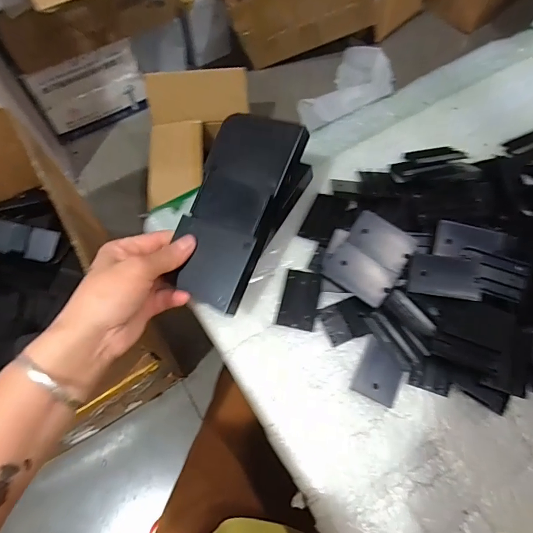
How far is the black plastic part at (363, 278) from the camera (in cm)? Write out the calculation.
Endpoints: (328, 254), (388, 294)
True size ≈ 6.4 cm
Apparent size = √((388 - 328)² + (294 - 254)²) = 72 px
Focal length ≈ 400 px
Distance = focal length × true size / apparent size = 400 × 6.4 / 72 = 35.6 cm
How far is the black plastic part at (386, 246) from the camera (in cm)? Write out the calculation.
Endpoints: (352, 225), (407, 259)
True size ≈ 5.8 cm
Apparent size = √((407 - 352)² + (259 - 225)²) = 65 px
Distance = focal length × true size / apparent size = 400 × 5.8 / 65 = 35.7 cm
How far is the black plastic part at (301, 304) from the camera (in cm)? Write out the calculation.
Endpoints: (307, 271), (293, 328)
True size ≈ 5.4 cm
Apparent size = √((307 - 293)² + (328 - 271)²) = 59 px
Distance = focal length × true size / apparent size = 400 × 5.4 / 59 = 36.6 cm
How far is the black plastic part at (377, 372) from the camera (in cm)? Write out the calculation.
Endpoints: (386, 344), (365, 396)
True size ≈ 4.8 cm
Apparent size = √((386 - 365)² + (396 - 344)²) = 56 px
Distance = focal length × true size / apparent size = 400 × 4.8 / 56 = 34.3 cm
